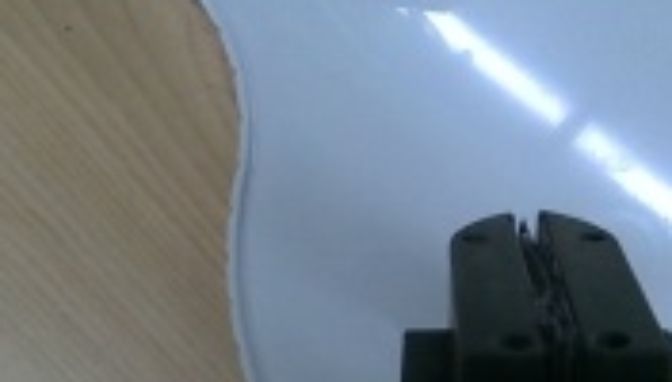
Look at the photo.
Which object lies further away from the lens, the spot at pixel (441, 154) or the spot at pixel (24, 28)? The spot at pixel (24, 28).
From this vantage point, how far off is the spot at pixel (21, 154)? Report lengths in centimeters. 21.5 cm.
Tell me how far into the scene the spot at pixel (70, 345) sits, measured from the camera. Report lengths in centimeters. 20.7 cm.
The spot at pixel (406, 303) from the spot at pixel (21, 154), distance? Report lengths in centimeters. 10.3 cm.
